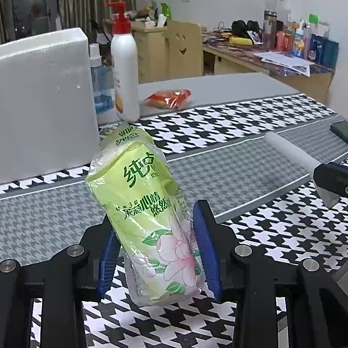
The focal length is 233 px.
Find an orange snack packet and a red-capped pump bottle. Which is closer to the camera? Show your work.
Orange snack packet: pixel (168, 97), depth ≈ 43.1 cm
Red-capped pump bottle: pixel (125, 73), depth ≈ 34.8 cm
Depths: 34.8 < 43.1
Closer: red-capped pump bottle
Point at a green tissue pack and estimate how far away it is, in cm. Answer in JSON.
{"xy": [147, 212], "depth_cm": 9.3}
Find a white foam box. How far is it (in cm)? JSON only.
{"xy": [25, 103], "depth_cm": 22.4}
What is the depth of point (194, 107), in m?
0.44
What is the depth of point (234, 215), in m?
0.23
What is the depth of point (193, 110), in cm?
43.0
